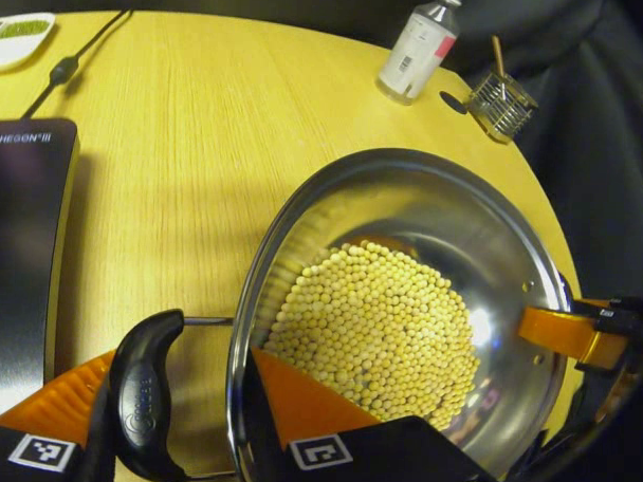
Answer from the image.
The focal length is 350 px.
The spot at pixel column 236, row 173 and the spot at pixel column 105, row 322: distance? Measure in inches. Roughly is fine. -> 6 inches
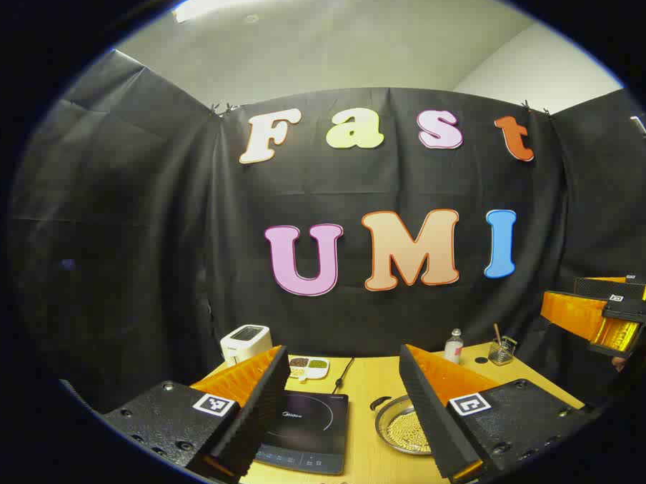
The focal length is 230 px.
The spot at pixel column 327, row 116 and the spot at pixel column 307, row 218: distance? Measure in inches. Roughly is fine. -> 19 inches
